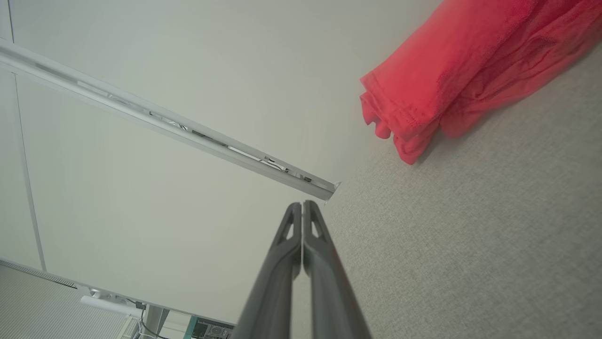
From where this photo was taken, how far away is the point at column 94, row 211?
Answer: The estimated depth of the point at column 94, row 211 from the camera is 815 millimetres.
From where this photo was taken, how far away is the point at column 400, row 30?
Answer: The estimated depth of the point at column 400, row 30 from the camera is 543 millimetres.
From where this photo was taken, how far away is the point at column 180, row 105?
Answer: The estimated depth of the point at column 180, row 105 from the camera is 655 millimetres.
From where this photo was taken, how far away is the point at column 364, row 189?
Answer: The estimated depth of the point at column 364, row 189 from the camera is 343 millimetres.
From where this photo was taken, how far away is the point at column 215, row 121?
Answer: The estimated depth of the point at column 215, row 121 from the camera is 679 millimetres.
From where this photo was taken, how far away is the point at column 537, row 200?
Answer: The estimated depth of the point at column 537, row 200 from the camera is 136 millimetres.
